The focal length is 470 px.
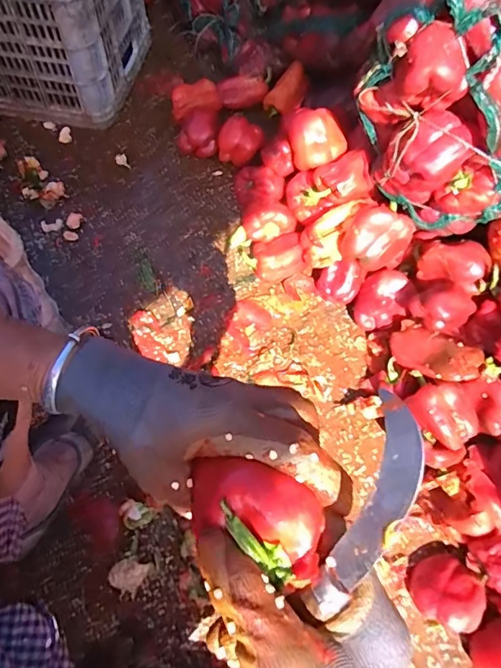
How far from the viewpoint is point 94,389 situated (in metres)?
0.273

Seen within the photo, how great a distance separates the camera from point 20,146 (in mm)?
934

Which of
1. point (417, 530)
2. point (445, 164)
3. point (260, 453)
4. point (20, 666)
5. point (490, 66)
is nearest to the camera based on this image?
point (260, 453)

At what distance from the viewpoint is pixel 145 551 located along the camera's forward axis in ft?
2.198

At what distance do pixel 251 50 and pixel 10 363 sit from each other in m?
0.974

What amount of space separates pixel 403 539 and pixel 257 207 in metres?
0.556

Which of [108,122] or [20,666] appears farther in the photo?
[108,122]

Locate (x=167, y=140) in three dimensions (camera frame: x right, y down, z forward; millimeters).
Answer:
(-183, -425, 962)

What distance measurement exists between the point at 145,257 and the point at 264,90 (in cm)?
47.5

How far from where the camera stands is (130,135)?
0.962 m

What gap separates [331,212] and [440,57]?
28.6 cm

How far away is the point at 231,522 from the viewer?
0.242 meters

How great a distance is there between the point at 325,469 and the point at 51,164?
35.05 inches

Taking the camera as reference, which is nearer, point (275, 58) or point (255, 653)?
point (255, 653)

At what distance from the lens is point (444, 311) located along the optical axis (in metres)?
0.693

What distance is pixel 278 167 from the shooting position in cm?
86.6

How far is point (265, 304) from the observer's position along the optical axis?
0.822 m

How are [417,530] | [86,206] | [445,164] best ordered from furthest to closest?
[86,206] → [417,530] → [445,164]

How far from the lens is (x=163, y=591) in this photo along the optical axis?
65.7cm

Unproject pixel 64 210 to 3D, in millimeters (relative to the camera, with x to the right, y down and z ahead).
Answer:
(-376, -251, 875)

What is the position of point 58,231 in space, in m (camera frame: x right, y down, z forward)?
(-0.378, -0.204, 0.854)

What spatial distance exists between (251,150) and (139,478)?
2.521ft

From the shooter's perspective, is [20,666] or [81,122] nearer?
[20,666]
